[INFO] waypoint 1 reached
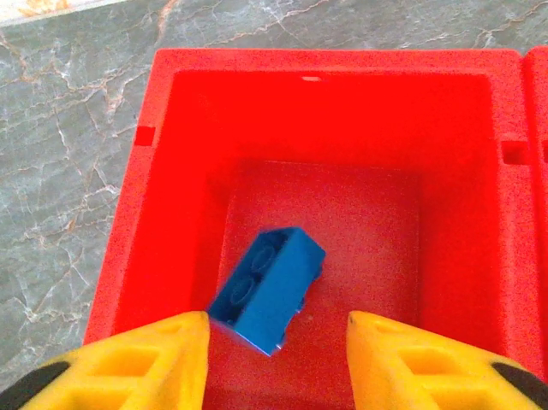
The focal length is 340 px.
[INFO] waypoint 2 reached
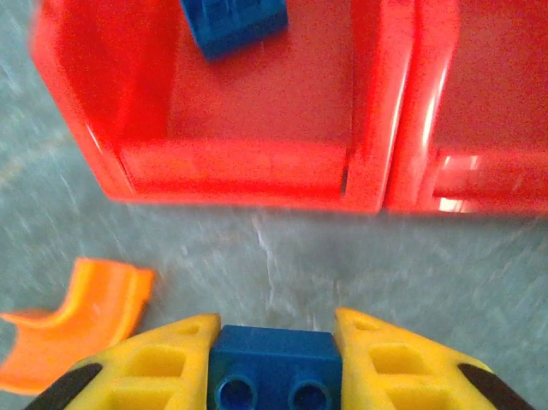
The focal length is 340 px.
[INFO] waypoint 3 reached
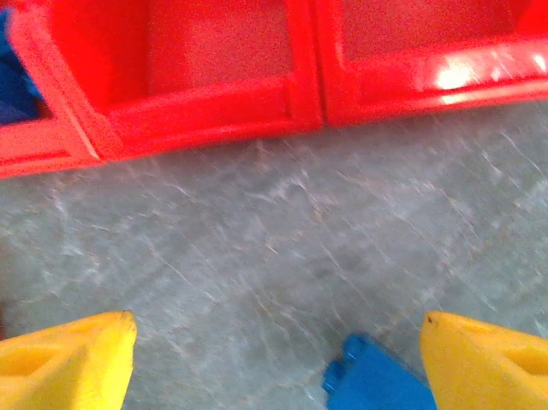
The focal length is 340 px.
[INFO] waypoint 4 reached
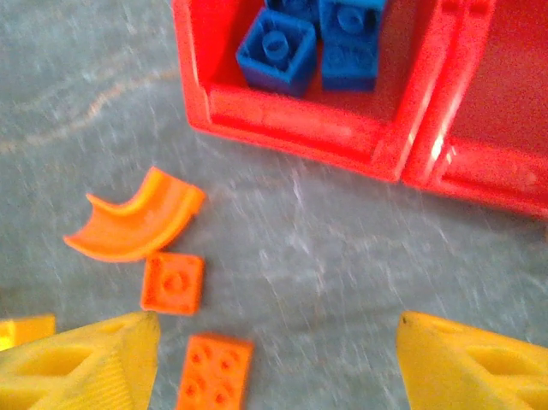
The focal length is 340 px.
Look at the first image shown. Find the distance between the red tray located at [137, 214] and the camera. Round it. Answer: around 10cm
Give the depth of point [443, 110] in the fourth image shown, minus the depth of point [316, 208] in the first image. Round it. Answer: -4cm
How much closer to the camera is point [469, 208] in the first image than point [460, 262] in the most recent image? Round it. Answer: 7cm
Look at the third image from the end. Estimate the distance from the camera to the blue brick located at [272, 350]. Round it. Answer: around 7cm
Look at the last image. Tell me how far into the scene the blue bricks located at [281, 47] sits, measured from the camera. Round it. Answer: around 18cm
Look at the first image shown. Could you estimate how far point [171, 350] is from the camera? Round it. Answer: around 7cm
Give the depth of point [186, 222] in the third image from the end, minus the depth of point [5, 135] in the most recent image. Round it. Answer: -8cm
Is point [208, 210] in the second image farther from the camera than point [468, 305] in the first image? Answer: yes
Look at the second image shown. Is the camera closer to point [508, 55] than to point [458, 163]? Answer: no
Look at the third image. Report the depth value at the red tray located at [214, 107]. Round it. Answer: around 16cm
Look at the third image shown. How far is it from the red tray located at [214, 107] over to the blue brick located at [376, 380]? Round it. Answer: around 14cm
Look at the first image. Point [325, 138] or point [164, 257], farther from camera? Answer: point [325, 138]
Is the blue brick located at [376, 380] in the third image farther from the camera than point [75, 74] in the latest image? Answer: no
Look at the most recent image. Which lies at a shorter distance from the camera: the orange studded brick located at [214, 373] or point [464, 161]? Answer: point [464, 161]
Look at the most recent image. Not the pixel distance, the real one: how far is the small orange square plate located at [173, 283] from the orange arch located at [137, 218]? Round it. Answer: around 5cm
